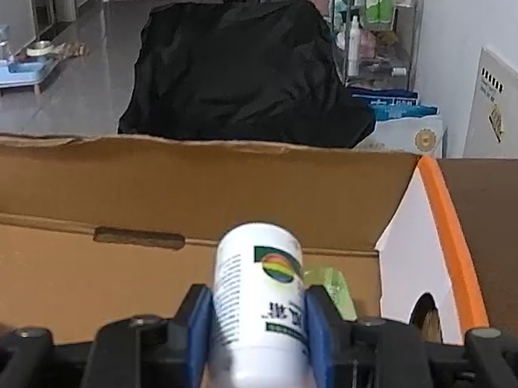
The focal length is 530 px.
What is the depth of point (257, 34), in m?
1.35
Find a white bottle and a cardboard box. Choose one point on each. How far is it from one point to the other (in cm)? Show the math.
White bottle: at (356, 26), depth ≈ 177.5 cm
Cardboard box: at (88, 235), depth ≈ 32.6 cm
Offset across the image ≈ 71.0 cm
Depth offset = 177.5 - 32.6 = 144.9 cm
Total distance = √(offset across the image² + depth offset²) = √(71.0² + 144.9²) = 161.4 cm
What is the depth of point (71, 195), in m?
0.32
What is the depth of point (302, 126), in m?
1.29
